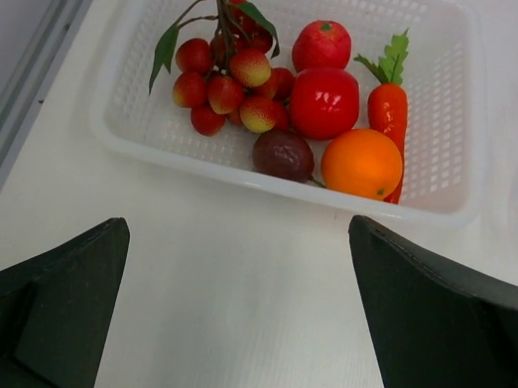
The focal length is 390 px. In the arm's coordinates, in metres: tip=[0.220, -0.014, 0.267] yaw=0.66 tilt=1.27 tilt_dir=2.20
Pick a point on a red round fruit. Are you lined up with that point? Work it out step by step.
Red round fruit: at (194, 57)
Spot straight below the gripper: (214, 295)
Gap right in the image ≈ -0.029 m
Gap up in the image ≈ 0.222 m
Image right, in the arm's axes = (cos(yaw), sin(yaw)) = (cos(0.66), sin(0.66)) = (0.790, 0.613)
Image up, in the arm's axes = (-sin(yaw), cos(yaw)) = (-0.613, 0.790)
Move = gap right × image right + gap up × image up = -0.029 × (0.790, 0.613) + 0.222 × (-0.613, 0.790) = (-0.159, 0.158) m
Goal = tip + move = (0.220, -0.014) + (-0.159, 0.158) = (0.061, 0.144) m
Distance to move = √((-0.159)² + 0.158²) = 0.224 m
Lined up (within 0.02 m)? 0.224 ≥ 0.02, so no
